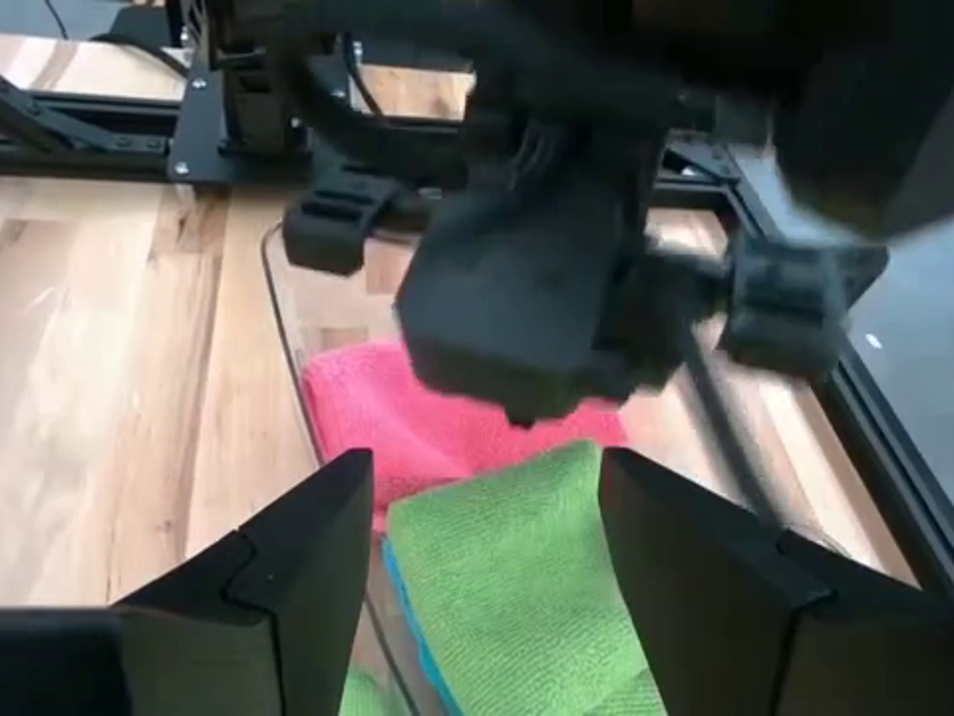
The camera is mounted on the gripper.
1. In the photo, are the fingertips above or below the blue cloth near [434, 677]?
In the photo, the fingertips are above the blue cloth near [434, 677].
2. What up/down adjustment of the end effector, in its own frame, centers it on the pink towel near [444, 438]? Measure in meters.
The gripper should go 0.086 meters down.
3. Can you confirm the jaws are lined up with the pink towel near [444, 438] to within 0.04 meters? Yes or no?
no
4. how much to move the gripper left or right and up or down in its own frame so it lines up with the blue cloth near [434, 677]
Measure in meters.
It's 0.011 meters to the left and 0.138 meters down in the gripper's frame.
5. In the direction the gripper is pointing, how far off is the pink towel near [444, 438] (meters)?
0.178 meters along the approach axis.
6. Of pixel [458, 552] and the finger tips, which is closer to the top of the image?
The finger tips are closer to the top edge than pixel [458, 552].
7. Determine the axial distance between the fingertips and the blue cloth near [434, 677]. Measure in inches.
3.4 inches or so.
